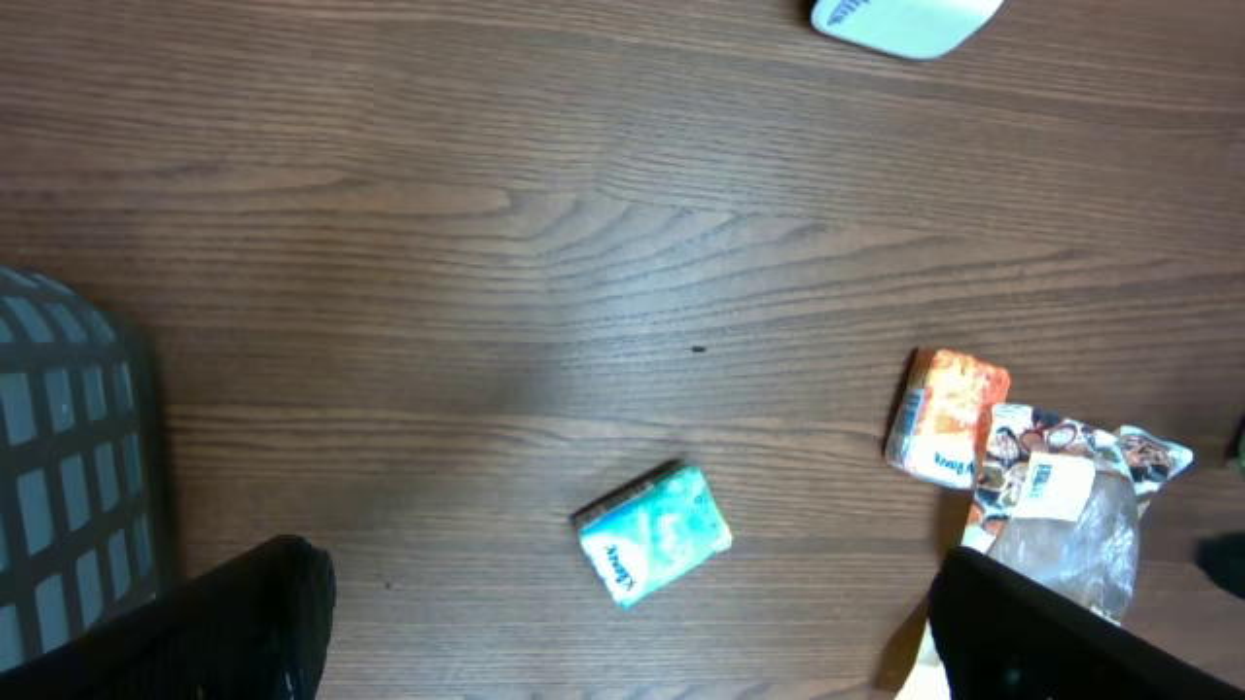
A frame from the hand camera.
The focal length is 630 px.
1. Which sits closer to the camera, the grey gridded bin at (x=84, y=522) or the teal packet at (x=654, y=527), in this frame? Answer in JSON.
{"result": "grey gridded bin"}
